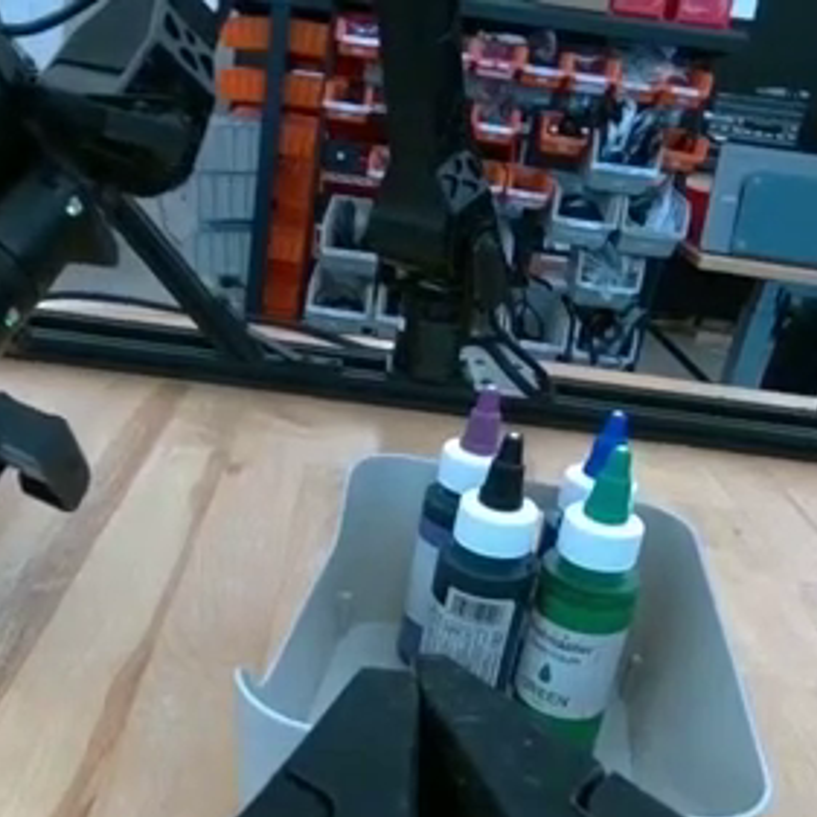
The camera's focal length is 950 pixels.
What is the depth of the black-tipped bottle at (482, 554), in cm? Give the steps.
Actual size ≈ 3.1 cm
Endpoints: (450, 548), (535, 566)
Apparent size = √((535 - 450)² + (566 - 548)²) = 87 px
Distance from the camera = focal length × actual size / apparent size = 950 × 3.1 / 87 = 33.9 cm
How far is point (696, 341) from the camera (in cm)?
328.6
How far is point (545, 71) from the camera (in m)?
2.022
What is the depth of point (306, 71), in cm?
229.4
